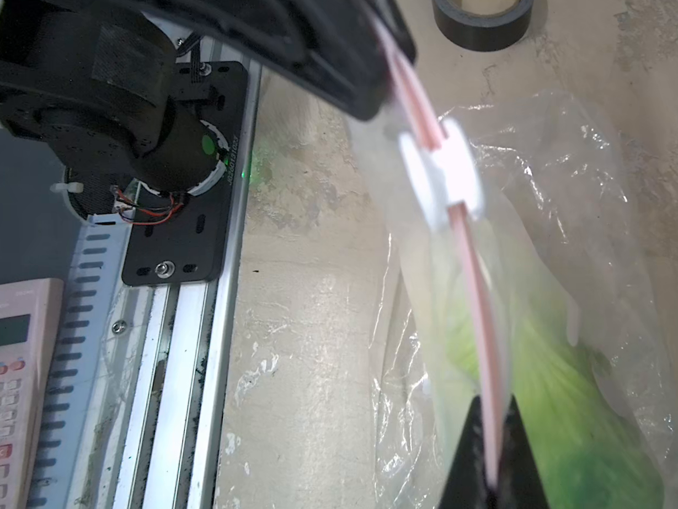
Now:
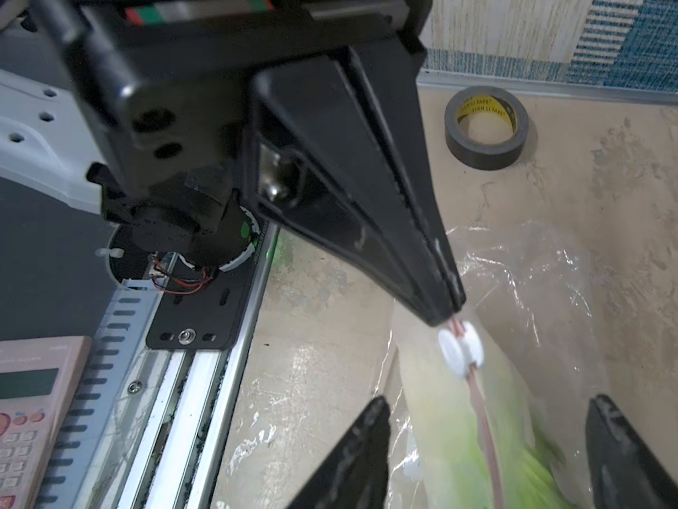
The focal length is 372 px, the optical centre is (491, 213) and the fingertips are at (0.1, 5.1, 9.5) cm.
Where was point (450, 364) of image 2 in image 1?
[421, 202]
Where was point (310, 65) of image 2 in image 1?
out of view
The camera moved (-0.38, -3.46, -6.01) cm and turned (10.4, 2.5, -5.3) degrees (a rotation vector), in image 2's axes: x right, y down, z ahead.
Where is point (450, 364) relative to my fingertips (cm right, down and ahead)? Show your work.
In image 1: (421, 202)
Lens distortion: small, but non-square pixels can throw off triangulation
Depth ≈ 12.0 cm
Right of the camera ≈ -1.3 cm
Down from the camera ≈ 4.5 cm
Offset = (right, down, depth) - fingertips = (-1.3, 4.5, 12.0) - (0.1, 5.1, 9.5) = (-1.4, -0.6, 2.5) cm
Is that point where the fingertips would close? no
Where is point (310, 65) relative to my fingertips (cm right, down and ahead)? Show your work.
In image 1: out of view, so can't triangulate
Depth ≈ 9.9 cm
Right of the camera ≈ -4.8 cm
Down from the camera ≈ -3.7 cm
Offset = (right, down, depth) - fingertips = (-4.8, -3.7, 9.9) - (0.1, 5.1, 9.5) = (-4.9, -8.8, 0.4) cm
Is that point where the fingertips would close? no
